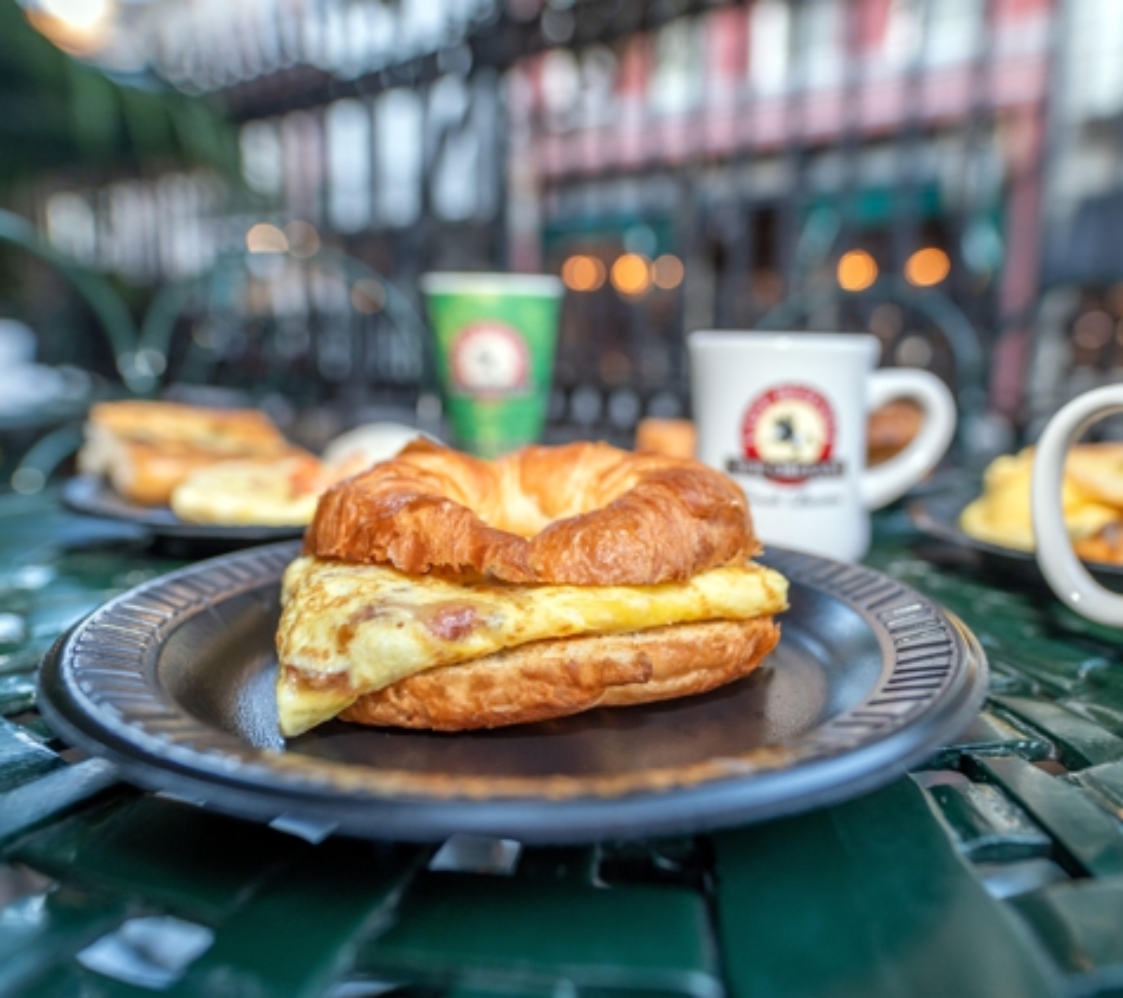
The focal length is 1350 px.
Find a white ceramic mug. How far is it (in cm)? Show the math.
Location: (809, 431)
Edges: (691, 363), (909, 485)
Span in the image = √((909 - 691)² + (485 - 363)²) = 250 px
Physical span ≈ 10.7 cm
Depth = focal length · physical span / span in the image = 1350 · 10.7 / 250 = 57.8 cm
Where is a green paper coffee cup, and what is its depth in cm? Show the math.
Location: (495, 355)
Edges: (490, 275), (500, 452)
Span in the image = √((500 - 490)² + (452 - 275)²) = 177 px
Physical span ≈ 10.6 cm
Depth = focal length · physical span / span in the image = 1350 · 10.6 / 177 = 80.8 cm
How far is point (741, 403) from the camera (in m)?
0.578
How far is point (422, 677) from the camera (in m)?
0.391
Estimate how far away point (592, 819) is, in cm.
29.9
